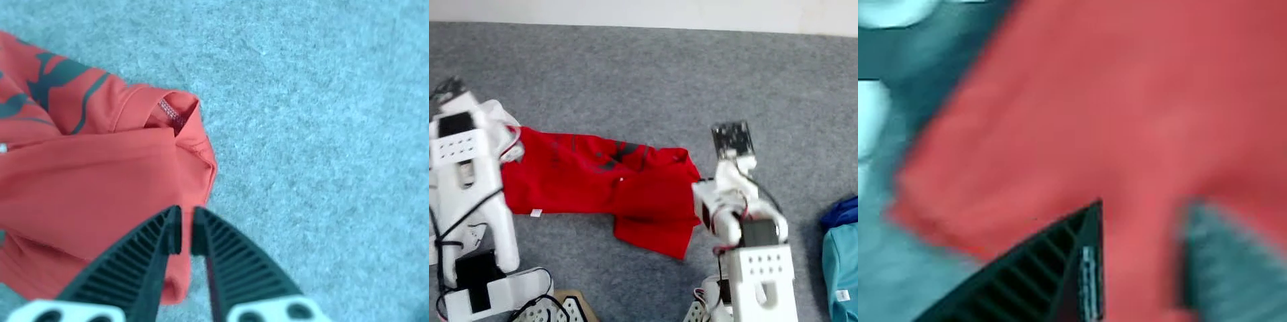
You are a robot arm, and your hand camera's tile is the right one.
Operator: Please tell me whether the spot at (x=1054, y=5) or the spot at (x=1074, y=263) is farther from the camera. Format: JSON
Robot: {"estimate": "spot at (x=1054, y=5)"}
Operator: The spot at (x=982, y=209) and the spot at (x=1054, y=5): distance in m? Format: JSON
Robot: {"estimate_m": 0.056}
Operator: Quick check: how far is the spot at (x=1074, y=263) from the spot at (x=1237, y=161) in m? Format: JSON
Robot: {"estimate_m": 0.084}
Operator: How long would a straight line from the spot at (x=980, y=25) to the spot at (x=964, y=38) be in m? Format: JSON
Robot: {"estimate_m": 0.005}
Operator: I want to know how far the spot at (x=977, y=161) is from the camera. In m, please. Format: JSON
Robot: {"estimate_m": 0.192}
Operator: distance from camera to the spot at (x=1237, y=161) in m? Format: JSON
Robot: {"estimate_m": 0.190}
